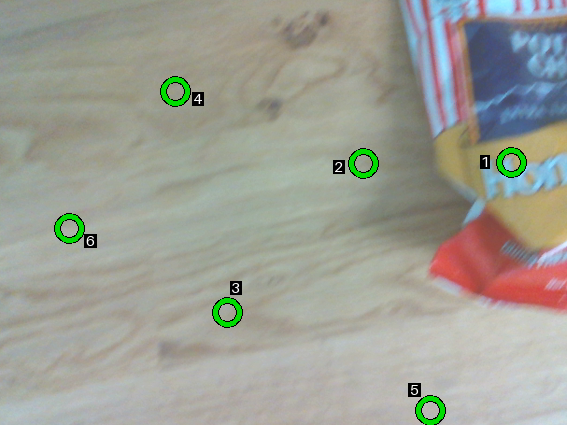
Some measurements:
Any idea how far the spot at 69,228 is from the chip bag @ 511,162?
About 19.5 cm
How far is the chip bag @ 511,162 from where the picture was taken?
About 23.2 cm
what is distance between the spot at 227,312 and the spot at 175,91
About 10.8 cm
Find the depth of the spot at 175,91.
About 27.2 cm
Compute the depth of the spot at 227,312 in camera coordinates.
About 26.3 cm
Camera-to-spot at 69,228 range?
About 26.2 cm
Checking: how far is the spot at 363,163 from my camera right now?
About 27.4 cm
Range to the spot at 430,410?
About 26.5 cm
